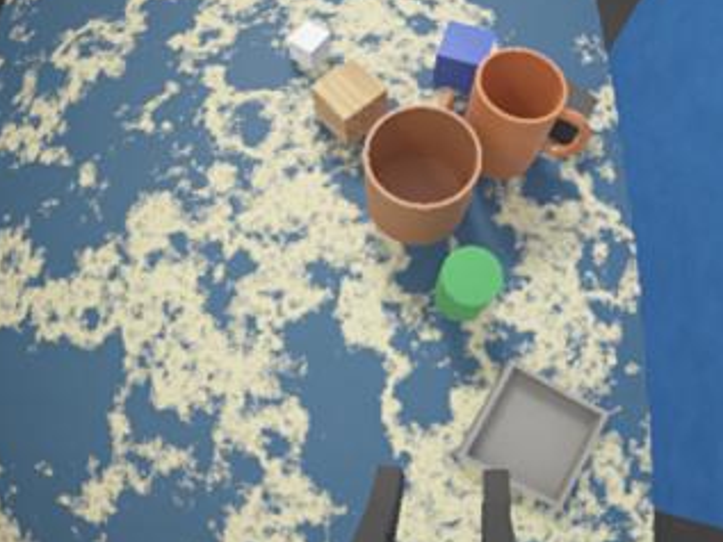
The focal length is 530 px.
### Compute the depth of the cylinder at pixel 468,283 in camera coordinates. Report lengths in cm. Answer in JSON.
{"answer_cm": 38.8}

### Depth of the block at pixel 350,101 from the viewer, in cm? Answer in JSON.
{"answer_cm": 45.5}

### I'd like the distance from the camera to the cube at pixel 461,55. Report lengths in cm. Answer in JSON.
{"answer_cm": 46.6}

### the depth at the mug at pixel 420,171, in cm? Answer in JSON.
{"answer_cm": 48.4}

### Are the camera and the spot at 263,310 separated by more than 30 cm? Answer in JSON.
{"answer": true}

### The spot at 509,342 — depth, in cm? Answer in JSON.
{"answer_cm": 44.1}

